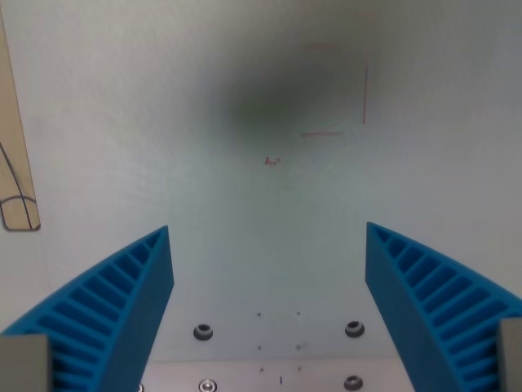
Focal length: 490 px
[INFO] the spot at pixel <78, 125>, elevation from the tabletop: 0.00 m.
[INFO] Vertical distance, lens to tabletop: 0.38 m.
